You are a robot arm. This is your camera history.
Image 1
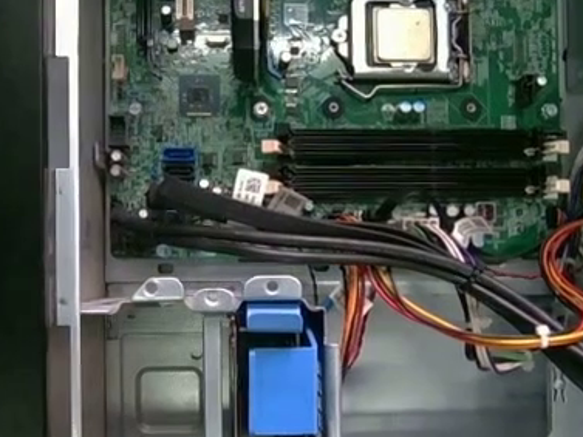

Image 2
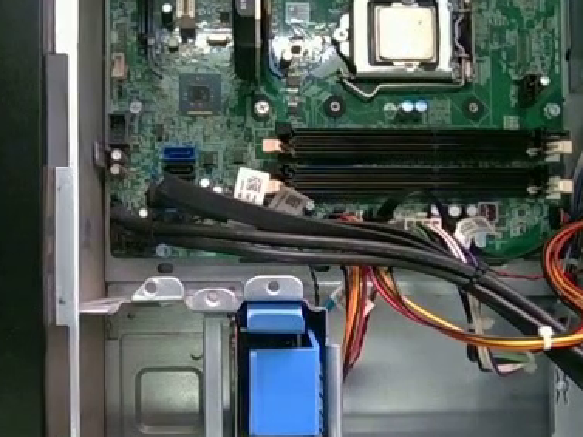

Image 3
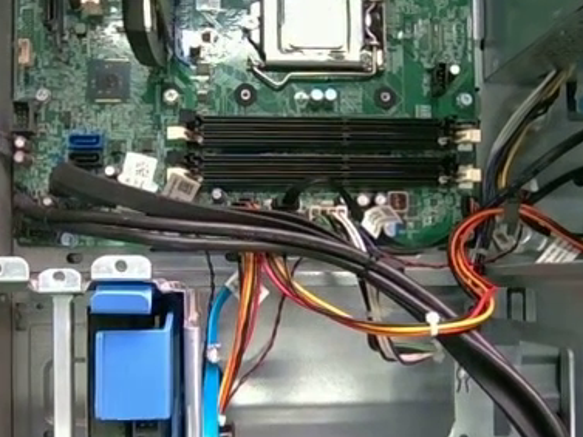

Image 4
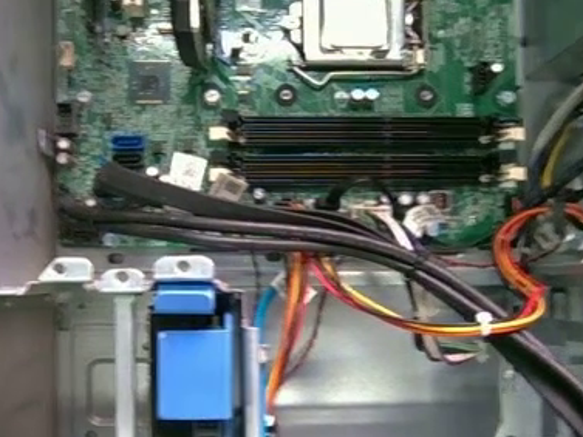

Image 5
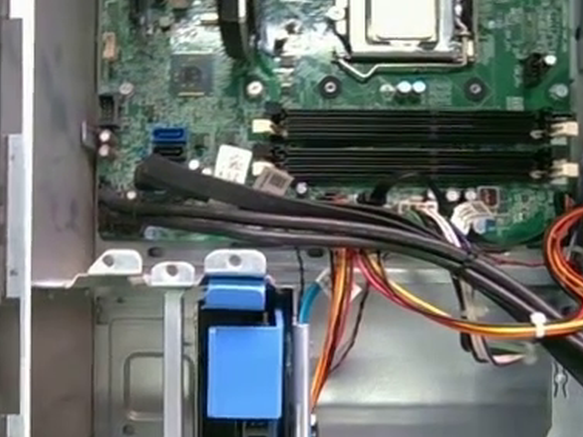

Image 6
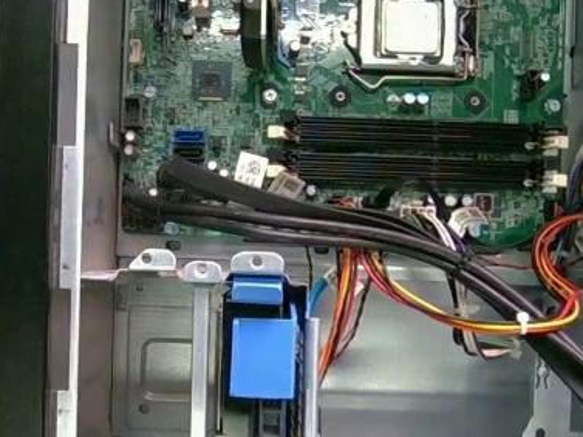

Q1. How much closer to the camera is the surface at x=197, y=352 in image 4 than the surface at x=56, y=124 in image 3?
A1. 14.0cm.

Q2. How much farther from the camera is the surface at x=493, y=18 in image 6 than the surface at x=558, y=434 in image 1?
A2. 7.3cm.

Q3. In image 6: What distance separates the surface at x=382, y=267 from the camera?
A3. Approximately 28.3cm.

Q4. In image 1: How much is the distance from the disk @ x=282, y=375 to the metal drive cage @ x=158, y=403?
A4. Approximately 16.7cm.

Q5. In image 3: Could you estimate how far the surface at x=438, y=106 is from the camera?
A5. Approximately 34.0cm.

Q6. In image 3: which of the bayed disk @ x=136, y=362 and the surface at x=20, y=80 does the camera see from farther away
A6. The surface at x=20, y=80.

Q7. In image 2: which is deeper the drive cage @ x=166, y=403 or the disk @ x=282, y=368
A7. The drive cage.

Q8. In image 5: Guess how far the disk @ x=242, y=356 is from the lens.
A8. Approximately 17.0cm.

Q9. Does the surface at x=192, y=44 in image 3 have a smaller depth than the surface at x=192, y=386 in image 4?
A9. Nope.

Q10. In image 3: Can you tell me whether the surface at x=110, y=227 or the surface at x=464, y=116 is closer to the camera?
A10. The surface at x=110, y=227.

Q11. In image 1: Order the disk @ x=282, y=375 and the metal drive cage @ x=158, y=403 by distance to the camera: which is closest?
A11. The disk.

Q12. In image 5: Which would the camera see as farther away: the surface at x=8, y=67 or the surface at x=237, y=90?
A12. The surface at x=237, y=90.

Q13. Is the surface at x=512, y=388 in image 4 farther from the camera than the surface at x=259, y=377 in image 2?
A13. Yep.

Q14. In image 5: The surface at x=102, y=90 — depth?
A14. Approximately 31.5cm.

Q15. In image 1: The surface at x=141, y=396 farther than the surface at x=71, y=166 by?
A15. Approximately 15.0cm.

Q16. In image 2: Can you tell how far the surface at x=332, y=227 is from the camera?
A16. Approximately 25.8cm.

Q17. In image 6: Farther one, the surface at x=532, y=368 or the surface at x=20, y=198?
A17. The surface at x=532, y=368.

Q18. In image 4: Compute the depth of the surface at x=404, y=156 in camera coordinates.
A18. Approximately 32.5cm.

